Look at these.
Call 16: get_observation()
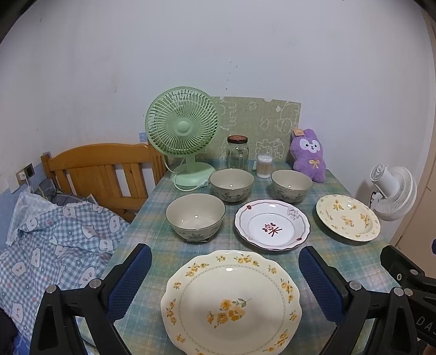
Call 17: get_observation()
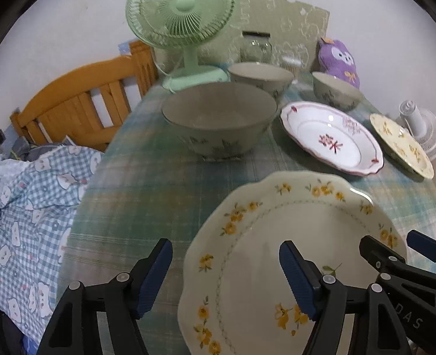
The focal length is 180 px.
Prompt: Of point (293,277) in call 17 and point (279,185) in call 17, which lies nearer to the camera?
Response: Point (293,277) in call 17 sits closer.

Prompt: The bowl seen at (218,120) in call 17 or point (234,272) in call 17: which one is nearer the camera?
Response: Point (234,272) in call 17 is nearer the lens.

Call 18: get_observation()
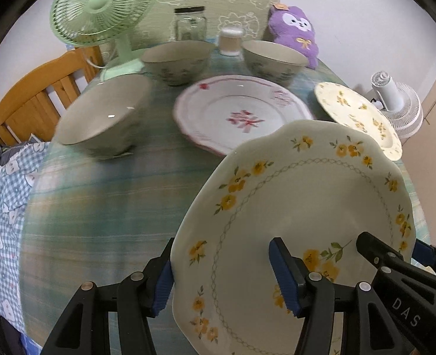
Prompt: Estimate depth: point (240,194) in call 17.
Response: 5.8 inches from the camera.

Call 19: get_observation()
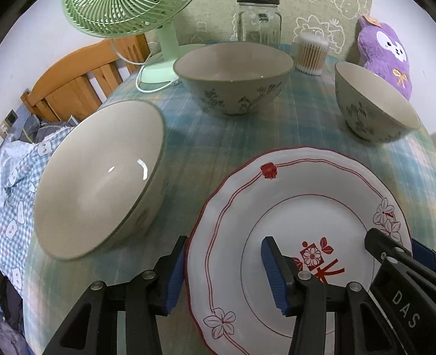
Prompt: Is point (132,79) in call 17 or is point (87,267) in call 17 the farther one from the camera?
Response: Point (132,79) in call 17 is the more distant one.

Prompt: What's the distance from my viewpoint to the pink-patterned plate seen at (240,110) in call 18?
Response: 9.5 inches or so.

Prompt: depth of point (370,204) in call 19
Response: It's roughly 4.3 inches from the lens.

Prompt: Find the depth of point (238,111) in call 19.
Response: Looks like 6.8 inches.

